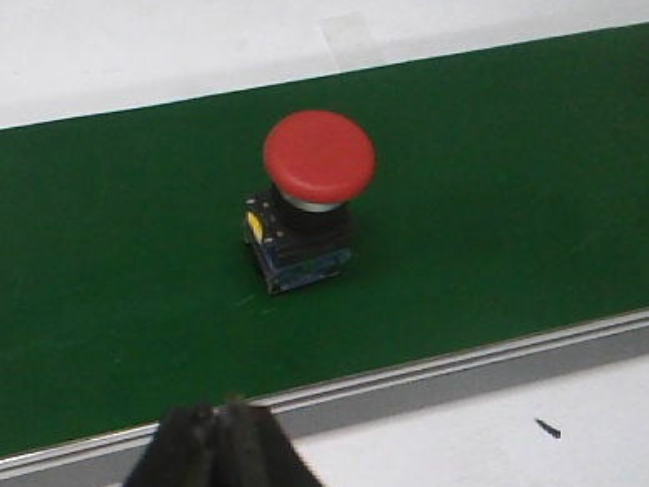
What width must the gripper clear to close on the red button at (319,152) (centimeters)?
3.7cm or so.
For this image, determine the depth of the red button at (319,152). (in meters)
0.278m from the camera.
